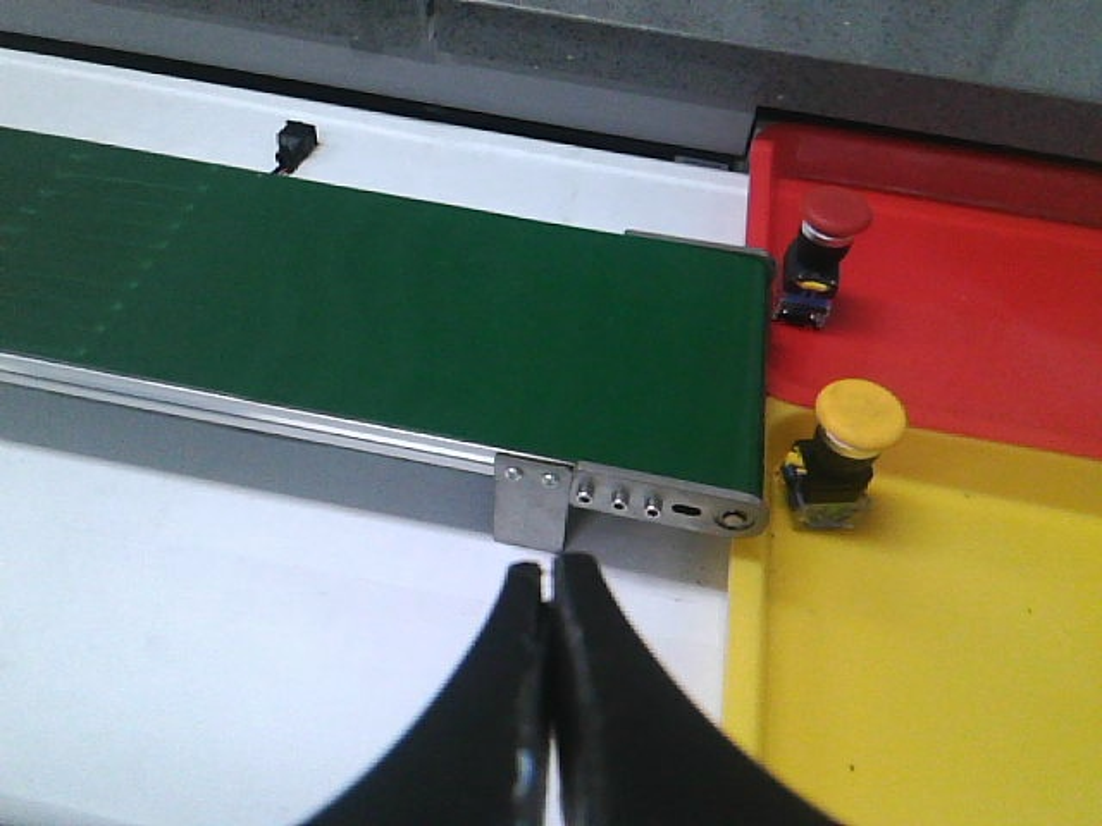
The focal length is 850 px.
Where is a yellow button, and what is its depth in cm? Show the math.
Location: (863, 417)
Edge pixels: (837, 381), (882, 448)
Span in the image = √((882 - 837)² + (448 - 381)²) = 81 px
Actual span ≈ 3.6 cm
Depth = focal length · actual span / span in the image = 850 · 3.6 / 81 = 37.8 cm
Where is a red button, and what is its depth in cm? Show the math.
Location: (835, 210)
Edge pixels: (803, 211), (870, 211)
Span in the image = 870 - 803 = 67 px
Actual span ≈ 3.5 cm
Depth = focal length · actual span / span in the image = 850 · 3.5 / 67 = 44.4 cm
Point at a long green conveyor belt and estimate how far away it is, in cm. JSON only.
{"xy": [457, 336], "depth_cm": 39.0}
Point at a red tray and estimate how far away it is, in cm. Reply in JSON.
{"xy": [970, 302], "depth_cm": 52.4}
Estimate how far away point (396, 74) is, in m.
0.603
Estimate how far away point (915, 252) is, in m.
0.552
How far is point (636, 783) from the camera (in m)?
0.065
